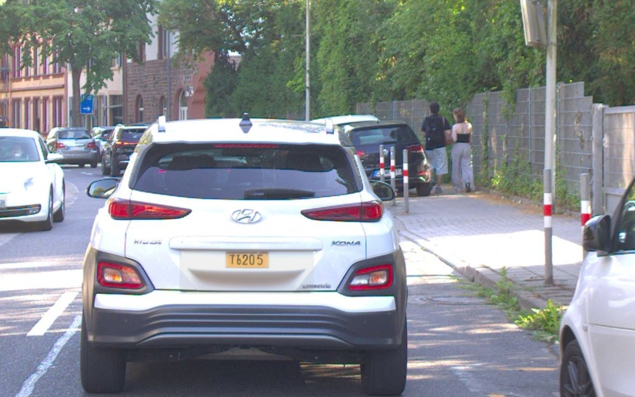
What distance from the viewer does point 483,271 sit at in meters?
18.9

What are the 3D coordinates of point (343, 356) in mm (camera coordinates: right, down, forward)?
(134, 803, 9669)

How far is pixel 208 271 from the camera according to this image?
9.47 metres

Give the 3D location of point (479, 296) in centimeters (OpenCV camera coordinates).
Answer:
(149, 89, 1735)

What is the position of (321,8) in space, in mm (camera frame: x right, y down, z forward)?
(162, -6559, 65327)

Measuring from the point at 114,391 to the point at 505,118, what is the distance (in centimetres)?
2673

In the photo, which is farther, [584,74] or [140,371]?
[584,74]

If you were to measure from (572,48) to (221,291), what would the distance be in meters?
20.9

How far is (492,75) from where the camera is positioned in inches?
1492

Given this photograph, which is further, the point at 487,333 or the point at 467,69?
the point at 467,69

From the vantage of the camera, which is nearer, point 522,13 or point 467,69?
point 522,13

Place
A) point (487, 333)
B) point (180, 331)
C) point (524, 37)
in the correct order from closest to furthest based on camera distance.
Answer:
point (180, 331), point (487, 333), point (524, 37)

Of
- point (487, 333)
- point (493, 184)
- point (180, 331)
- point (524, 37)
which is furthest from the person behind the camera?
point (493, 184)

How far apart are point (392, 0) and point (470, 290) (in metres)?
32.6

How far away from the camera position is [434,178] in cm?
3449

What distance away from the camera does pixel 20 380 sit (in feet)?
36.9

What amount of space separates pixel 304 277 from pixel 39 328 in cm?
487

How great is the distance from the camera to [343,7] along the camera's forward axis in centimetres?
5547

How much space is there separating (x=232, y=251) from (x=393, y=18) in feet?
132

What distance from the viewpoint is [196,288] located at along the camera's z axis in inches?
380

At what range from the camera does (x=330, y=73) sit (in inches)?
2318

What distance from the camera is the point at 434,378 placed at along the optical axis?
11.8 m

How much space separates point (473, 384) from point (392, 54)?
3877 cm
